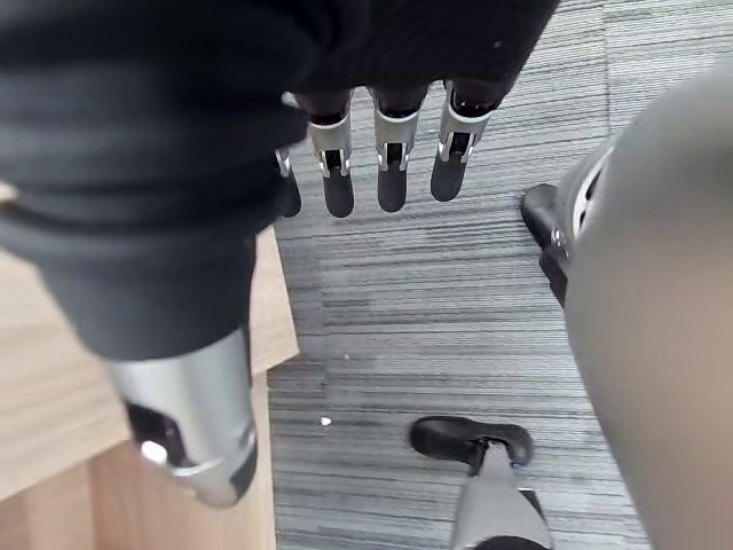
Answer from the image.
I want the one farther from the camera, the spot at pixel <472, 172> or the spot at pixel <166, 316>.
spot at pixel <472, 172>
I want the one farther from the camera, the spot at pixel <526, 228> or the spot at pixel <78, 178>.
spot at pixel <526, 228>
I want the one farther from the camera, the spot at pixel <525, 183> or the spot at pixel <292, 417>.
spot at pixel <292, 417>
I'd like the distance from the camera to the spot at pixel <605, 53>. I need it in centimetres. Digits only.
51.6
